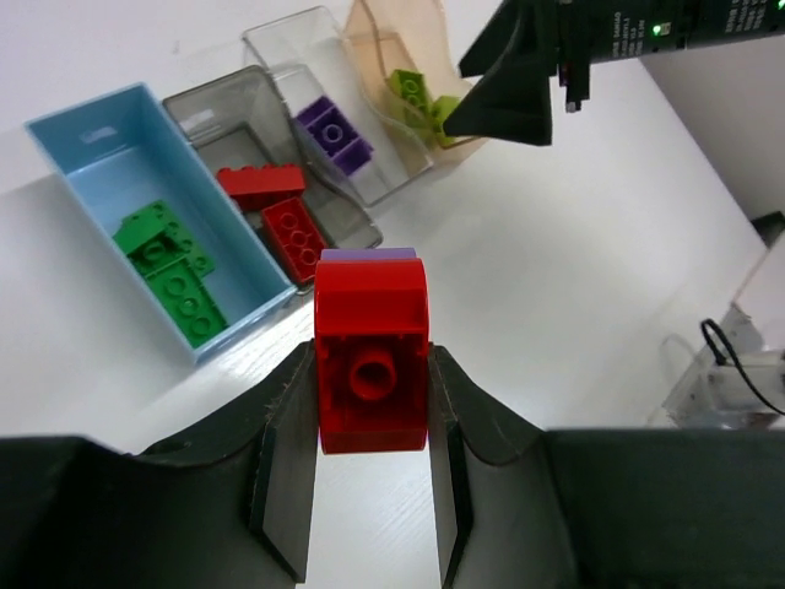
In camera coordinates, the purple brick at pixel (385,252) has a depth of 15.0 cm.
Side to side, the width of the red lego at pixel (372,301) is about 3.1 cm.
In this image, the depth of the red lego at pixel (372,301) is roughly 13.3 cm.
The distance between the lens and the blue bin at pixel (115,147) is 34.6 cm.
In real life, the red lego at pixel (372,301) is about 5.8 cm long.
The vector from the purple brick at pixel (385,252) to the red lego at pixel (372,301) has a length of 2.3 cm.
